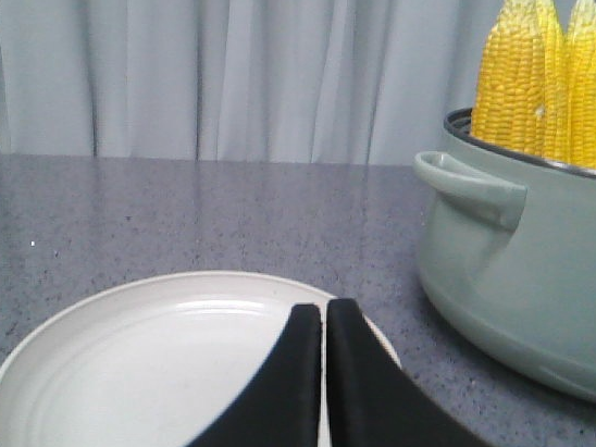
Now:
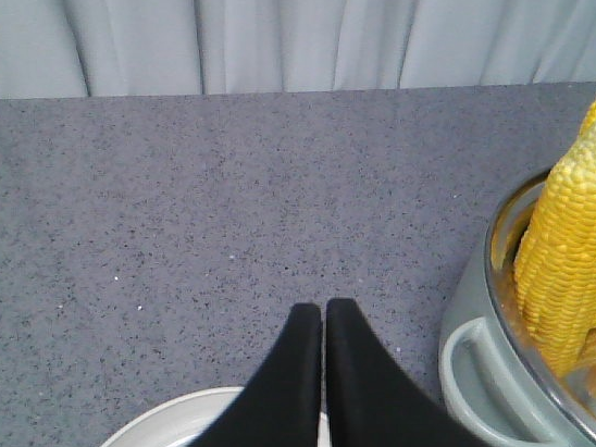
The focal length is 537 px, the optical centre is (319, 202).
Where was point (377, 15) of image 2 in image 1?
[346, 96]
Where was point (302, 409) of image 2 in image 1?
on the gripper
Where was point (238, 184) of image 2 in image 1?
[226, 201]
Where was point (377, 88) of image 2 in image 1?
[348, 164]
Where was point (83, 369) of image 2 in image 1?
[68, 286]
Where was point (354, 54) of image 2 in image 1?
[328, 129]
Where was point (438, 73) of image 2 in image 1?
[401, 152]
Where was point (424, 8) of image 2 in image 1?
[384, 93]
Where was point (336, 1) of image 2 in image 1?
[312, 85]
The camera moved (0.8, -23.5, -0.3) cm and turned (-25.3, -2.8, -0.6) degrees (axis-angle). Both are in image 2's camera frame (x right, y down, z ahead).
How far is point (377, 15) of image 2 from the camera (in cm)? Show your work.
In image 1: (346, 96)
Lens distortion: small
Corrected for the turn = (346, 96) rotated by (25.3, 2.8, 0.6) degrees = (385, -196)
Disparity in y = -196 - 15 = -211 px
Pixels from centre = -196 - 202 = -398 px
Depth = (focal length · move down - pixels from centre · move ahead) / disparity = (537 · (-23.5) - (-398) · (-0.3)) / (-211) = (-12619.5 - 119.4) / (-211) = -12738.9 / (-211) = 60.4 cm
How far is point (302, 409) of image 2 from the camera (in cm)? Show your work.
In image 1: it moves with the camera, so can't triangulate
Depth by eye ≈ 7.5 cm
